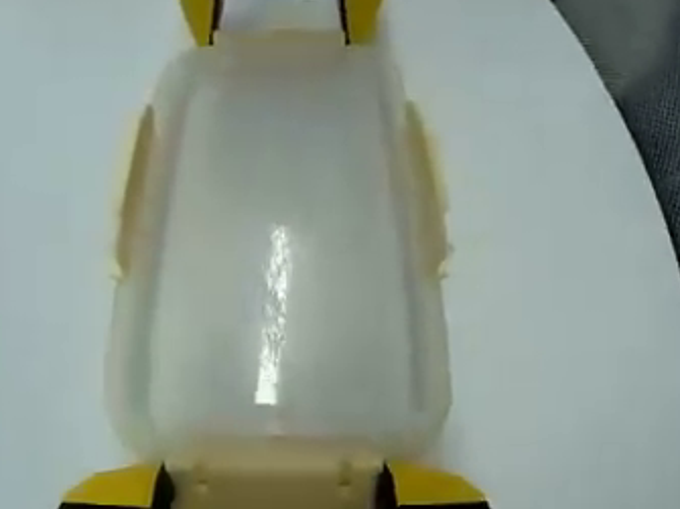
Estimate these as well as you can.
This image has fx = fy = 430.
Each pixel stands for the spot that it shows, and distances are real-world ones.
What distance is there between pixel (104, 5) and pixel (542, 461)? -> 36.1 cm.
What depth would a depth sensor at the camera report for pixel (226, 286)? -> 14.1 cm.
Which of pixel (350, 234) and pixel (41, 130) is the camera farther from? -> Pixel (41, 130).
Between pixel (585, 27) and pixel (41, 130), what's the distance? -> 39.3 cm.
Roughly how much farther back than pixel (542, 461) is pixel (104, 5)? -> 10.5 cm.
